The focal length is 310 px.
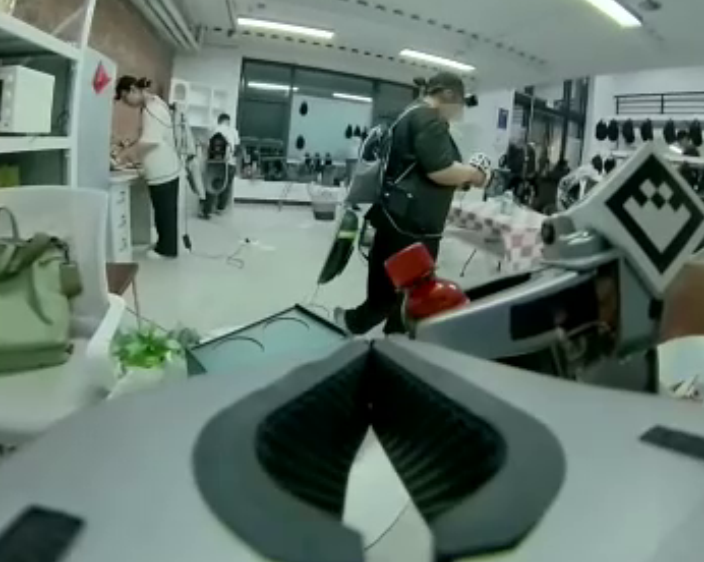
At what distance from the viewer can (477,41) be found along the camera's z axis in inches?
122.55

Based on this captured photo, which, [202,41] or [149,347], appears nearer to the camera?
[149,347]

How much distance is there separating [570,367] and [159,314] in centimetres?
210.0

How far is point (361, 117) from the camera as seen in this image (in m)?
4.030

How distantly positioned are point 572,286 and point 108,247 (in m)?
2.512

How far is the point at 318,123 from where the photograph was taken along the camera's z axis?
4.013 m

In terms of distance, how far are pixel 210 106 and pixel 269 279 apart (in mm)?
3100

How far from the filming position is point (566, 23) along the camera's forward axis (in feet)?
6.959

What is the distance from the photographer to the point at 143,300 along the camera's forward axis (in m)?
1.876

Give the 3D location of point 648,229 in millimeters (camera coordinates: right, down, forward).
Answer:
(158, -17, 124)

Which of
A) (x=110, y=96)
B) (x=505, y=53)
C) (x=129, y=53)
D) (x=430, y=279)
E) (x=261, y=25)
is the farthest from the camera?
(x=505, y=53)

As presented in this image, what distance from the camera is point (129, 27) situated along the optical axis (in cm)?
202.6

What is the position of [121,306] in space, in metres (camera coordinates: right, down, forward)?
(-0.663, 0.108, 0.800)

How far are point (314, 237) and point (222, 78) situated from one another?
111.70 inches

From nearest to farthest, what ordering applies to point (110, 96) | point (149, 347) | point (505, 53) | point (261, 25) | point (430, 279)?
point (430, 279) < point (149, 347) < point (110, 96) < point (261, 25) < point (505, 53)

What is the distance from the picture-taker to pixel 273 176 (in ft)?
14.170

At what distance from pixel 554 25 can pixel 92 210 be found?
4.332m

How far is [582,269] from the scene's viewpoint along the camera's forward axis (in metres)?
0.144

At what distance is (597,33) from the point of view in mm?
2109

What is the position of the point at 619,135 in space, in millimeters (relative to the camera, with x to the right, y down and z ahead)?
(3028, -1428, 2459)

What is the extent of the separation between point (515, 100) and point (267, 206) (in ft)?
14.133

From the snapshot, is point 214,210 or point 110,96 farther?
point 214,210

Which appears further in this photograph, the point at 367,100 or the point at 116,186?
the point at 367,100
